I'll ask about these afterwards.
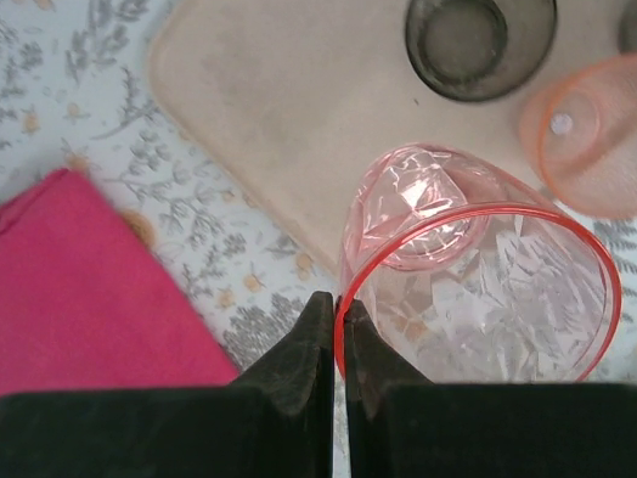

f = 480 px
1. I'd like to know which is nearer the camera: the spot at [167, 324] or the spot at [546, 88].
the spot at [546, 88]
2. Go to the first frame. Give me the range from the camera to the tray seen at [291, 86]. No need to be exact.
about 33 centimetres
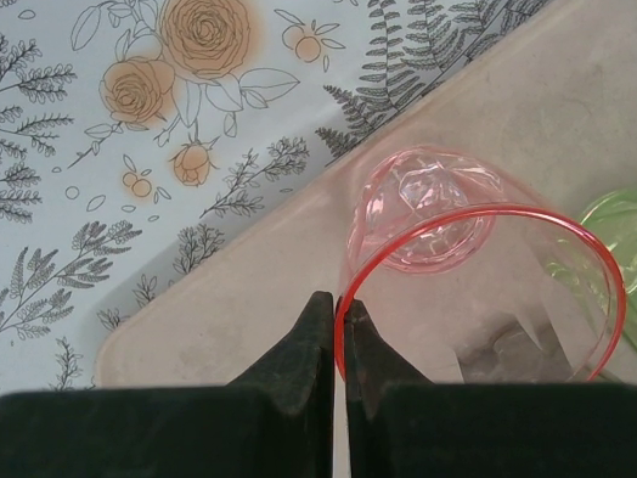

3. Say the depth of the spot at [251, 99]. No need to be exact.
about 21 centimetres
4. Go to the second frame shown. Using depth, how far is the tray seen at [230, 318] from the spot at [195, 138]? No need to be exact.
about 9 centimetres
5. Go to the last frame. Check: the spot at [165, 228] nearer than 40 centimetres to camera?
yes
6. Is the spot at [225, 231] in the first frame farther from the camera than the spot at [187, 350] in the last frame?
yes
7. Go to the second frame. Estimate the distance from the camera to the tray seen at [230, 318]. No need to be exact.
about 23 centimetres
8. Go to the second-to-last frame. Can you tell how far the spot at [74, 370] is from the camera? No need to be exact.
about 38 centimetres
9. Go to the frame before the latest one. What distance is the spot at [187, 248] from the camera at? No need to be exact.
about 39 centimetres
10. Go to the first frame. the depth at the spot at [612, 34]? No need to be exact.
about 29 centimetres
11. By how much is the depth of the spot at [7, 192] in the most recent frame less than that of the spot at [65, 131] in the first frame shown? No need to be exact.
15 centimetres
